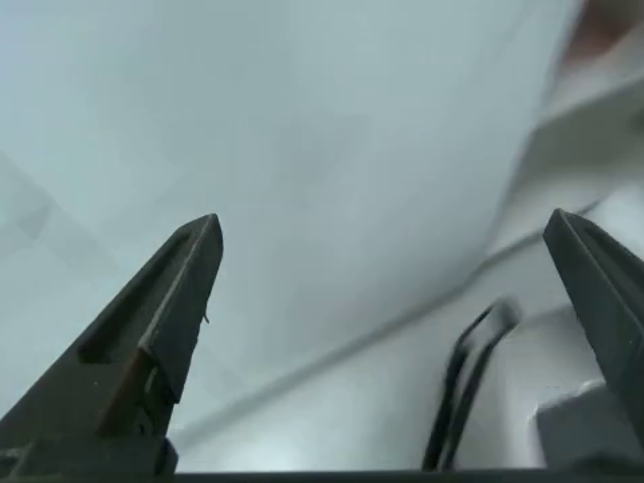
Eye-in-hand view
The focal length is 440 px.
Q: am i right that the surface at x=374, y=89 is further from camera than the surface at x=138, y=63
A: yes
Q: Given the surface at x=507, y=28 and the surface at x=490, y=263, return the one farther from the camera.
A: the surface at x=490, y=263
Q: Say whether the surface at x=173, y=42 sits closer to the lens than the surface at x=374, y=274 does.
A: yes
Q: Depth of the surface at x=285, y=396 from the viewer in cm?
A: approx. 72.0 centimetres
Q: Based on this photo, what's the distance between the surface at x=285, y=396 and the surface at x=138, y=63 in cm?
A: approx. 61.4 centimetres
